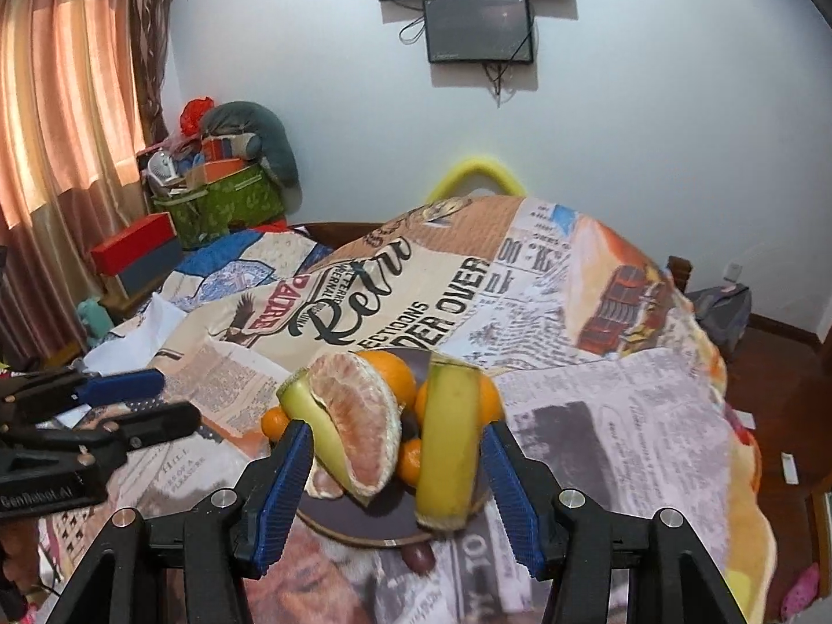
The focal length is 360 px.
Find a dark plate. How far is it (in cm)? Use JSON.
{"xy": [387, 524], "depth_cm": 22.9}
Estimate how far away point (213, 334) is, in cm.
44.1
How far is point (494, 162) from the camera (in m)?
1.276
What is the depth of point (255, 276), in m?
0.917
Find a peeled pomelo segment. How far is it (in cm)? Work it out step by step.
Location: (358, 401)
Endpoints: (346, 352), (369, 497)
Apparent span = √((369 - 346)² + (497 - 352)²) = 147 px
Real span ≈ 9.8 cm
Depth = focal length × real span / apparent span = 360 × 9.8 / 147 = 24.0 cm
